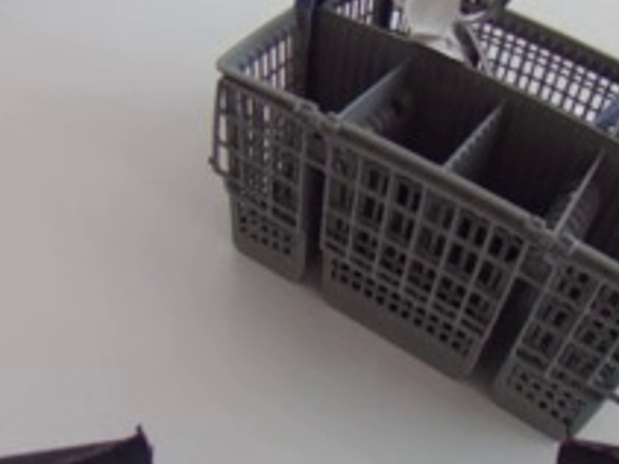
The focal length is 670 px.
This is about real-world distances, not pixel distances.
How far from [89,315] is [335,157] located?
0.156m

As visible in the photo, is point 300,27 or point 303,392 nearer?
point 303,392

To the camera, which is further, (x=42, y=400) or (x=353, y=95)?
(x=353, y=95)

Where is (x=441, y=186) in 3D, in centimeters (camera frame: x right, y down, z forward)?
(5.1, -1.8, 25.4)

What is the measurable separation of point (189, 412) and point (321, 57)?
0.193 m

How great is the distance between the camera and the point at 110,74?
0.479 meters

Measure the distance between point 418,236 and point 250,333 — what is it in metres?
0.105

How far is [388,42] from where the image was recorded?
0.325 metres

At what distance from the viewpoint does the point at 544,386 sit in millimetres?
282

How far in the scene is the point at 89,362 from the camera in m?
0.314

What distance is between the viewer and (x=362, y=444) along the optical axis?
29.3 centimetres

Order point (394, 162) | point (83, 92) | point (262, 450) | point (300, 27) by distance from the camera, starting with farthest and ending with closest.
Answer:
point (83, 92), point (300, 27), point (262, 450), point (394, 162)

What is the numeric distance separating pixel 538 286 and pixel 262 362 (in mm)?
139

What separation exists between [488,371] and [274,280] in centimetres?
12.2

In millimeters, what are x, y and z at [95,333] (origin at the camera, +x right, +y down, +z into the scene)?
(-110, 50, 326)

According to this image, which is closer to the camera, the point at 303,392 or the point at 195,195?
the point at 303,392

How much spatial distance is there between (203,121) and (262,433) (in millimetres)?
229

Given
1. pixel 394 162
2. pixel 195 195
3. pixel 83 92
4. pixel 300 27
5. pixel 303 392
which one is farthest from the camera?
pixel 83 92

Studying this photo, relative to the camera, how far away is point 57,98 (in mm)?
458

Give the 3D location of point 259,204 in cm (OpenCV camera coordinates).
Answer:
(-2.5, -1.4, 33.0)

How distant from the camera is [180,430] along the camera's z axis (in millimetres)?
293

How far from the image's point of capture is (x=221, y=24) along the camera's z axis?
53.4 centimetres

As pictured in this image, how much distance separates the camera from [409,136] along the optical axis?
0.340 m
